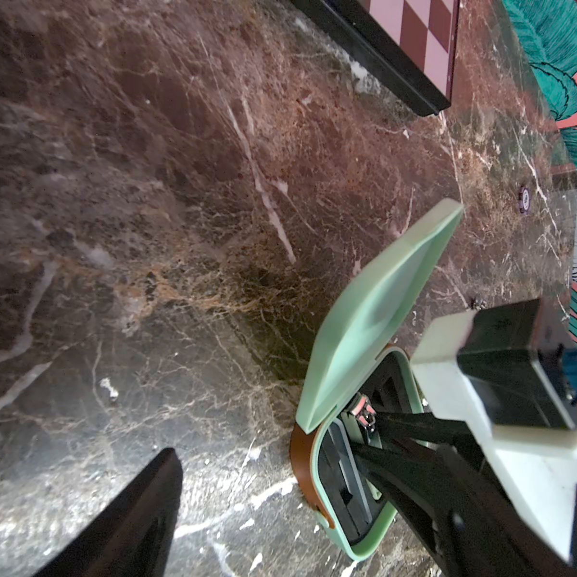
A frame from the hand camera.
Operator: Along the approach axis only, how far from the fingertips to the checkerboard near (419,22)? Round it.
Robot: 21 centimeters
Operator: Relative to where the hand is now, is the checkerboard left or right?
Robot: Right
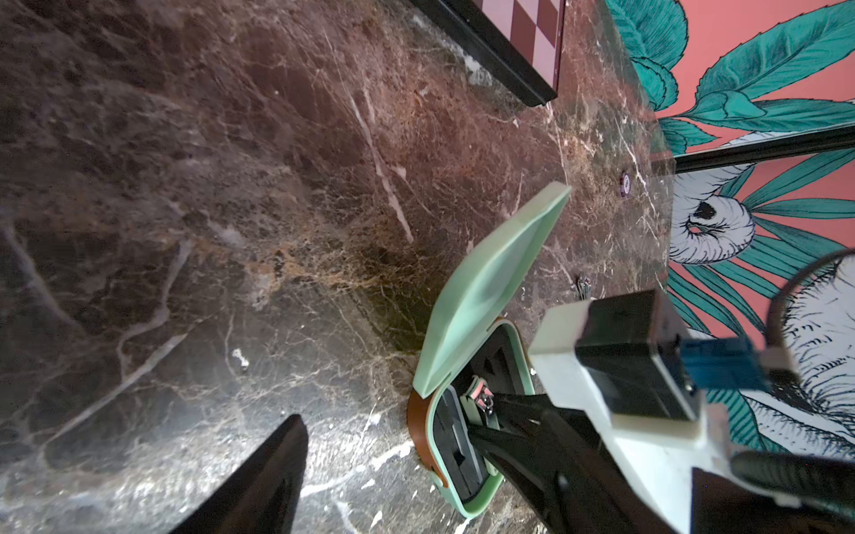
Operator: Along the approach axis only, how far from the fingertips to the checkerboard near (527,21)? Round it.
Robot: 21 centimeters
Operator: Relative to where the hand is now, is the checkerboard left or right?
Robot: Right
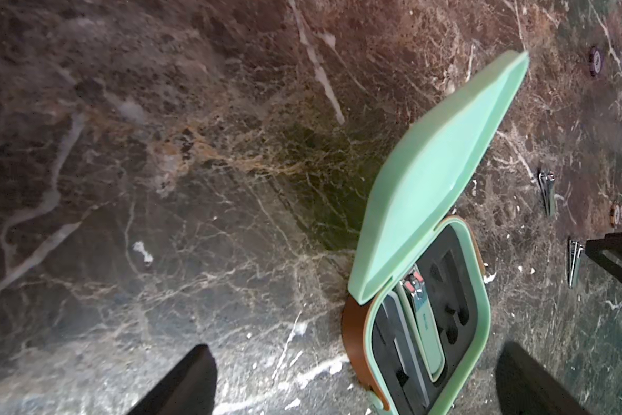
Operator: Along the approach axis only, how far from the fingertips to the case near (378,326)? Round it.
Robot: 7 centimeters
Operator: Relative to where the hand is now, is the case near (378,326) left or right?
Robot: Right
